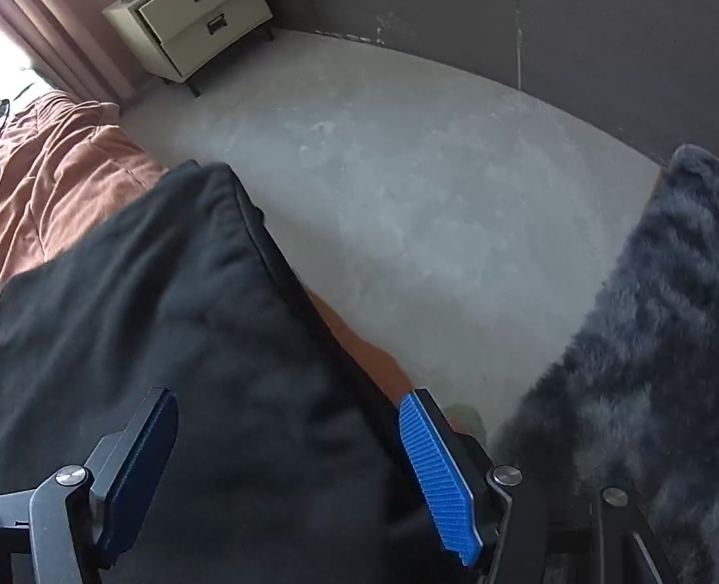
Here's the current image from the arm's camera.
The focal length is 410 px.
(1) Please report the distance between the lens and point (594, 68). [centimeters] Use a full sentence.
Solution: The distance from the camera to point (594, 68) is 81.4 centimeters.
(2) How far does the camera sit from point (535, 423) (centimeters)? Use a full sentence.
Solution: Point (535, 423) sits 61.8 centimeters from the camera.
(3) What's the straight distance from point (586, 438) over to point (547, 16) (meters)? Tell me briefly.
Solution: Straight-line distance, point (586, 438) to point (547, 16): 0.934 meters.
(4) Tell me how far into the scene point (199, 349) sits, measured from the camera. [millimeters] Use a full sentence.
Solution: The z-distance from the camera to point (199, 349) is 212 millimeters.
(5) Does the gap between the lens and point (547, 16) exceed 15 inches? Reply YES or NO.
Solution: YES
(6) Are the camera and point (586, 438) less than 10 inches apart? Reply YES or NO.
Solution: NO
